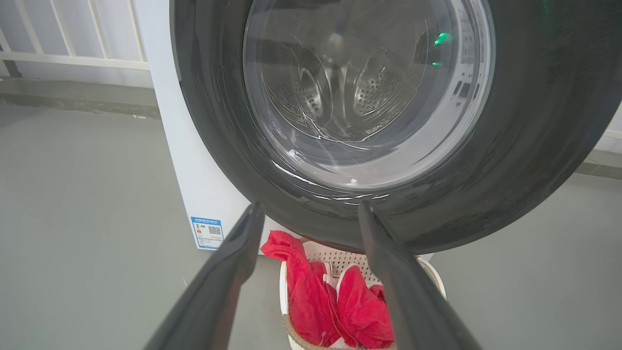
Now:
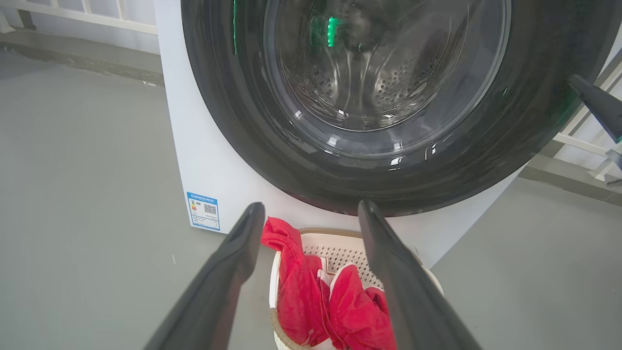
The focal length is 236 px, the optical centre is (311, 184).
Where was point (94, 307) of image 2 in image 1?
[114, 338]
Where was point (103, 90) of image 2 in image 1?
[95, 128]
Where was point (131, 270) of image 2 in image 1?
[145, 298]
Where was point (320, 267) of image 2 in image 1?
[325, 272]
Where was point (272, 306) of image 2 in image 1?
[284, 313]
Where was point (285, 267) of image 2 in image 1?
[292, 275]
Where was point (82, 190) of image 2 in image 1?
[88, 227]
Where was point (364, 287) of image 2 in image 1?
[368, 285]
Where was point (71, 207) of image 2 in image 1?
[79, 245]
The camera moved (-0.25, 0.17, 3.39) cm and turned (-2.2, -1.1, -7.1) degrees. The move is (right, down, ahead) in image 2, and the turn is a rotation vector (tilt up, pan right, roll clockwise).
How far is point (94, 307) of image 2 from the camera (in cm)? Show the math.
In image 1: (114, 338)
Lens distortion: too large to triangulate
Depth ≈ 40.5 cm
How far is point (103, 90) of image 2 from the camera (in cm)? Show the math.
In image 1: (95, 128)
Lens distortion: too large to triangulate
Depth ≈ 93.6 cm
